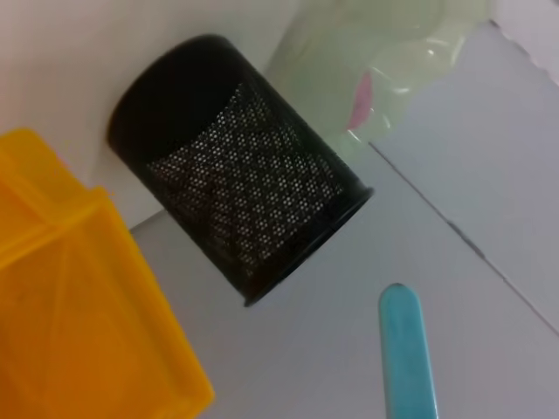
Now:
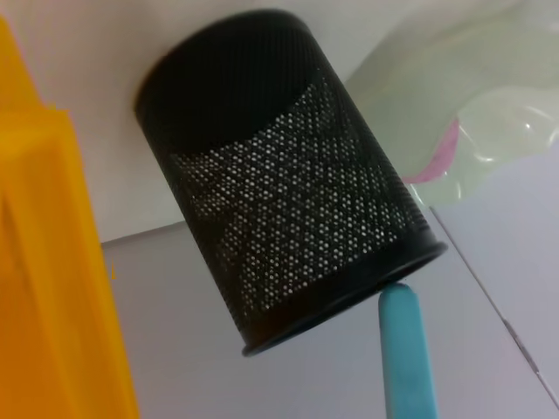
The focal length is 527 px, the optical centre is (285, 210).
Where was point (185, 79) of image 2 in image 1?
[143, 111]
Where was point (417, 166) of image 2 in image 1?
[341, 125]
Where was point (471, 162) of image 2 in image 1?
[391, 96]
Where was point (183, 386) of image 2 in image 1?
[199, 345]
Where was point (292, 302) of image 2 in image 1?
[272, 261]
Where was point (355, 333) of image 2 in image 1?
[327, 266]
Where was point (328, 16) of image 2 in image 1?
[241, 25]
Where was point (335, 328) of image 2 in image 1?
[311, 266]
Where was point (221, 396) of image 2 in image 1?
[232, 345]
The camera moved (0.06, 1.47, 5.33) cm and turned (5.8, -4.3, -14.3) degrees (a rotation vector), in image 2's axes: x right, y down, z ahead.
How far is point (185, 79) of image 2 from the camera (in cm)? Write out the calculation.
Match in image 1: (143, 111)
Lens distortion: small
Corrected for the turn = (143, 111) rotated by (-5.8, 4.3, 14.3) degrees = (207, 140)
Parallax in y = 140 - 79 = 61 px
Pixels from centre = 140 - 210 = -70 px
Depth = (focal length * move down - pixels from centre * move ahead) / parallax = (527 * 1.47 - (-70) * 5.33) / 61 = (774.69 - (-373.1)) / 61 = 1147.79 / 61 = 18.8 cm
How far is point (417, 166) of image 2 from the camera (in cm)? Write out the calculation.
Match in image 1: (341, 125)
Lens distortion: small
Corrected for the turn = (341, 125) rotated by (-5.8, 4.3, 14.3) degrees = (393, 199)
Parallax in y = 199 - 166 = 33 px
Pixels from centre = 199 - 210 = -11 px
Depth = (focal length * move down - pixels from centre * move ahead) / parallax = (527 * 1.47 - (-11) * 5.33) / 33 = (774.69 - (-58.63)) / 33 = 833.32 / 33 = 25.3 cm
